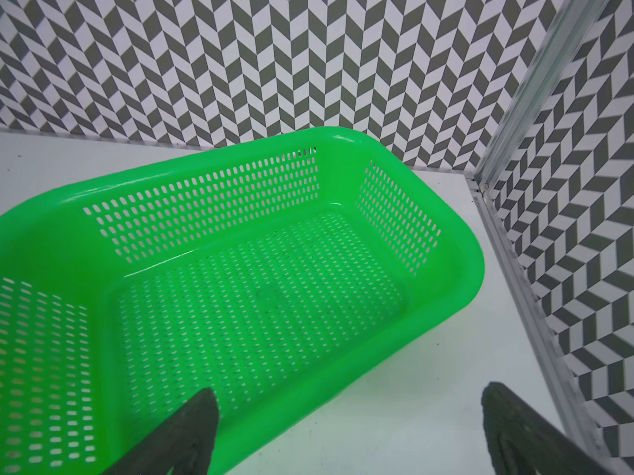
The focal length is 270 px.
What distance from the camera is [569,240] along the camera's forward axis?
325 millimetres

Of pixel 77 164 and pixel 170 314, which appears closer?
pixel 170 314

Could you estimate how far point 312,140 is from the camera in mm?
347

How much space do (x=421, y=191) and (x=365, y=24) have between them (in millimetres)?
231

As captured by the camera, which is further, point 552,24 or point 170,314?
point 552,24

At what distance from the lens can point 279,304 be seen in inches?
11.97

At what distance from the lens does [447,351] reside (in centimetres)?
31.0

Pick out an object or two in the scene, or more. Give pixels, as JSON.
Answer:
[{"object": "green mesh basket", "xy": [38, 214]}]

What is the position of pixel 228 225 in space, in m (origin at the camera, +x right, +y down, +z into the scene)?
(-0.112, -0.014, 0.349)

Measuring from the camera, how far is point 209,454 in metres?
0.09

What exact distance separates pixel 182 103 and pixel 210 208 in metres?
0.23

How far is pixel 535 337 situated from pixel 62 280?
53.9cm

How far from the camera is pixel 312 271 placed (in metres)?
0.33

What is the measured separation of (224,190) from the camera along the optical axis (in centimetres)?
31.9

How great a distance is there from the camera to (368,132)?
46.1 centimetres

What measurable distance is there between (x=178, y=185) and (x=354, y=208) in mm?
228

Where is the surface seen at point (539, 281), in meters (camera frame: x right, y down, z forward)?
(0.322, 0.059, 0.366)

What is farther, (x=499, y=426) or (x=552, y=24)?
(x=552, y=24)
